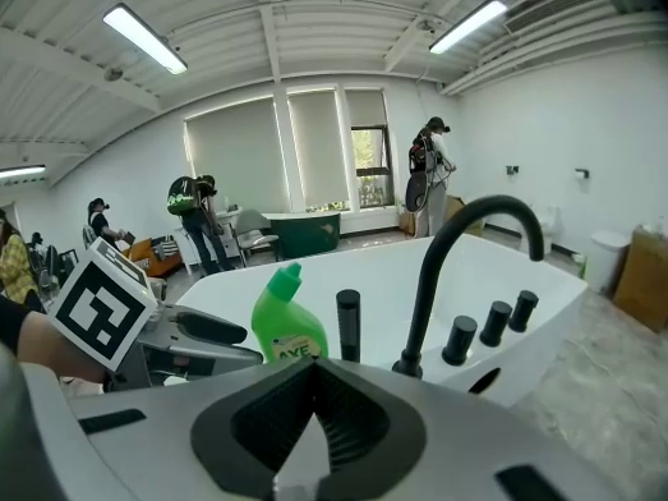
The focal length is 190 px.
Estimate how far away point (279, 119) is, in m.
2.52
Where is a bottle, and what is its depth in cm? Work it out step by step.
Position in the image: (288, 323)
Opposite edges: (252, 331), (308, 310)
Size in the image = √((308 − 252)² + (331 − 310)²) = 60 px
Real size ≈ 6.7 cm
Distance = focal length × real size ÷ size in the image = 190 × 6.7 ÷ 60 = 21.2 cm
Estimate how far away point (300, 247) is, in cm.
258.8
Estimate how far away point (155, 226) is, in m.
2.82
